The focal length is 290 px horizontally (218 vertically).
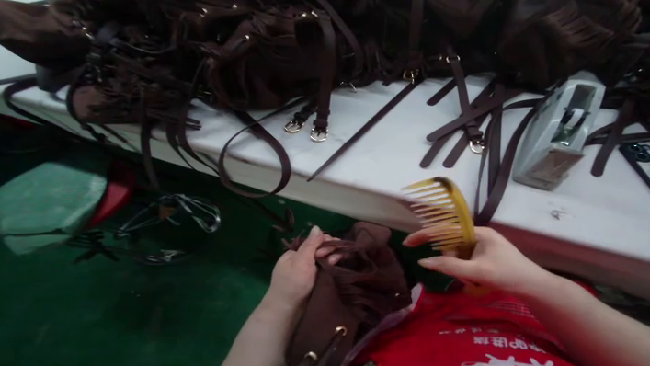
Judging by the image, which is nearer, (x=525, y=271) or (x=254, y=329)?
(x=525, y=271)

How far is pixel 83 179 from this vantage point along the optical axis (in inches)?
37.54

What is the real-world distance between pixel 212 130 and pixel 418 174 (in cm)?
38.5

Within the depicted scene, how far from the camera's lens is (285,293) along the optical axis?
1.050 ft

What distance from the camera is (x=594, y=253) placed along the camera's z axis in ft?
1.150

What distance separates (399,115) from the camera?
527mm

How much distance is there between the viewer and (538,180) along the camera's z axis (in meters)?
0.380

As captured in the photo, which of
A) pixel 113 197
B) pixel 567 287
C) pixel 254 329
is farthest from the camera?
pixel 113 197

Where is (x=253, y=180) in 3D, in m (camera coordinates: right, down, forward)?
(-0.150, -0.005, 0.677)

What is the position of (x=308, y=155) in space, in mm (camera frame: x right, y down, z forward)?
(-24, -61, 514)

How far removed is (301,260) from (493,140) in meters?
0.402

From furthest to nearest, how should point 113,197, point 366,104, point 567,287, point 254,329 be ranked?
point 113,197 > point 366,104 > point 254,329 > point 567,287

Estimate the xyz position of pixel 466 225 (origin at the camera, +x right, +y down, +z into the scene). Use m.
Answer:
(0.137, 0.055, 0.257)

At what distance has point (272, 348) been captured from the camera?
0.307 m

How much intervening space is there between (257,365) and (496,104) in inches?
24.51

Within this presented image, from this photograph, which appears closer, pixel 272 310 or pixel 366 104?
pixel 272 310

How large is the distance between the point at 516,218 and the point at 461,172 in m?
0.124

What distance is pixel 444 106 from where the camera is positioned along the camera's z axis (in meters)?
0.527

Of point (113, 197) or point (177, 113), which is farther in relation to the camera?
point (113, 197)

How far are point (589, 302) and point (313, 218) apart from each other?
105.9 cm

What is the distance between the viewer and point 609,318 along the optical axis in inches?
8.13

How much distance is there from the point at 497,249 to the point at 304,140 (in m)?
0.391

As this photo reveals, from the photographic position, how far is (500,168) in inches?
16.62
